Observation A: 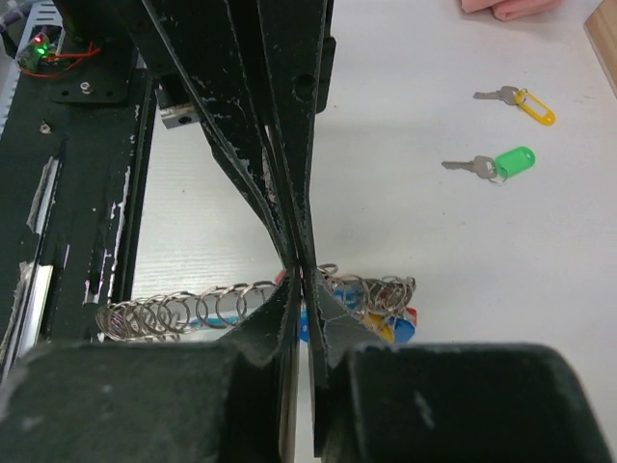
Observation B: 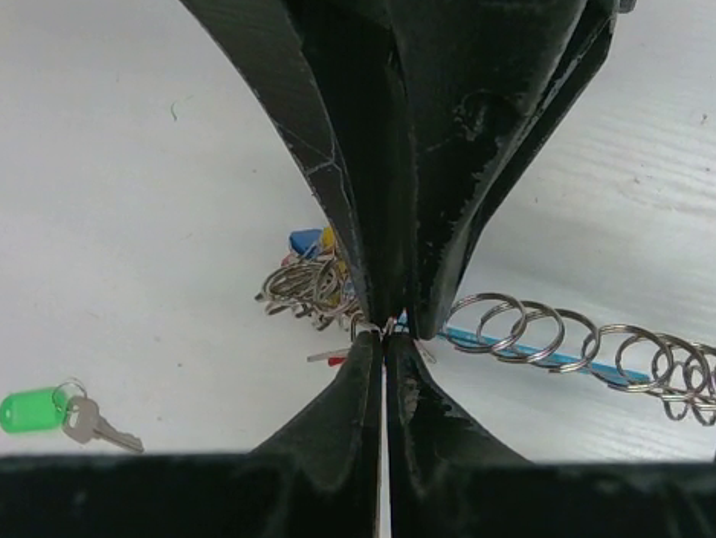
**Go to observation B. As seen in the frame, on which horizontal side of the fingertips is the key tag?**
Left

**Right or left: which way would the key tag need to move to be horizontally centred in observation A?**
Left

